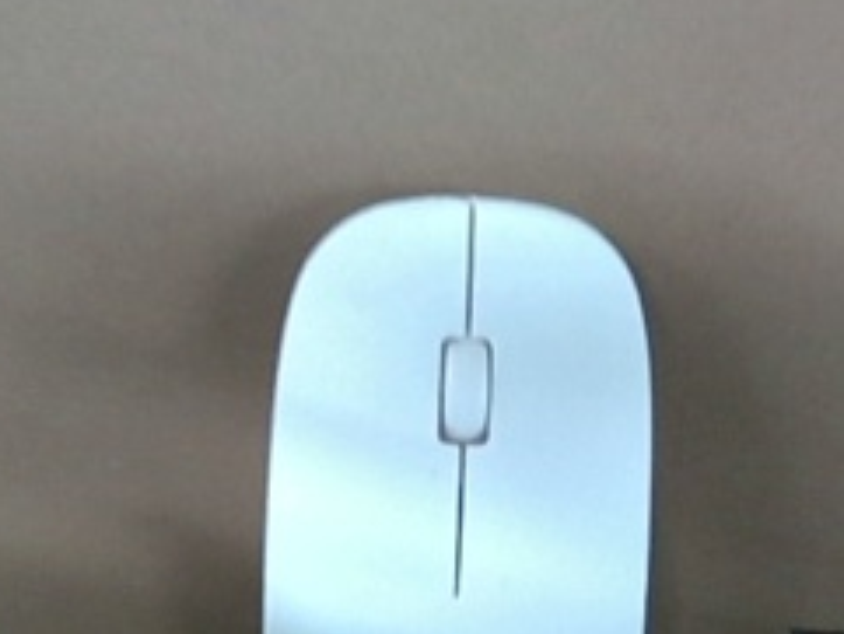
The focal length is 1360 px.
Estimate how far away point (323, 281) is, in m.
0.206
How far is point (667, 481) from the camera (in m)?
0.227
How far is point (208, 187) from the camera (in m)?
0.220
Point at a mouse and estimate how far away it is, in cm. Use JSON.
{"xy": [464, 387], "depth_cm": 20.5}
